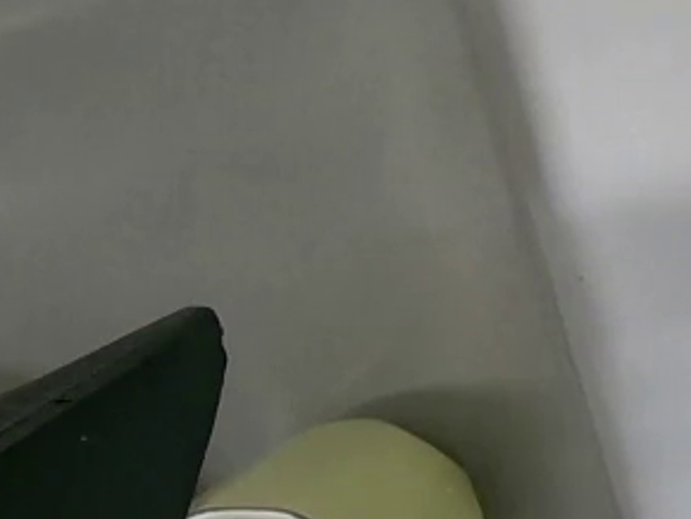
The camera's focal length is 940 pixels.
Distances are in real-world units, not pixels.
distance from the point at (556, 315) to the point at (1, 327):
190 mm
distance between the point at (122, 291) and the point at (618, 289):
164 mm
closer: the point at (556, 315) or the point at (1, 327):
The point at (556, 315)
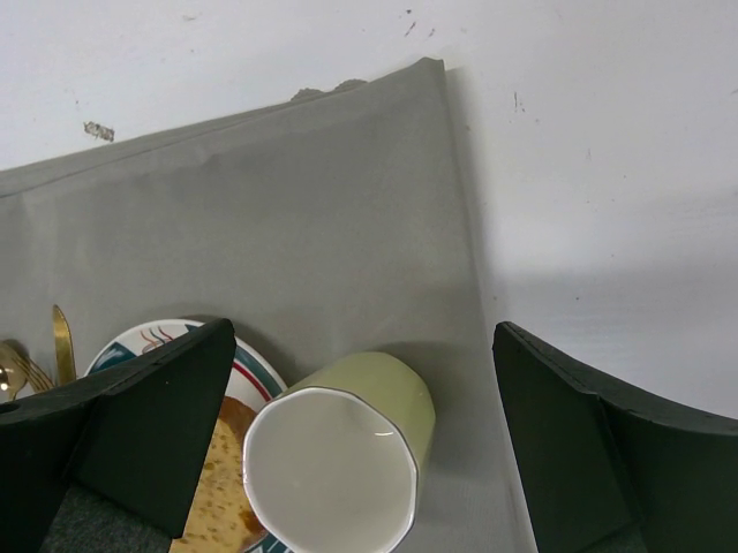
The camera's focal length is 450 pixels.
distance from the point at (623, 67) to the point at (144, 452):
304 mm
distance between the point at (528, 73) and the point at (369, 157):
111 mm
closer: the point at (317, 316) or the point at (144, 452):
The point at (144, 452)
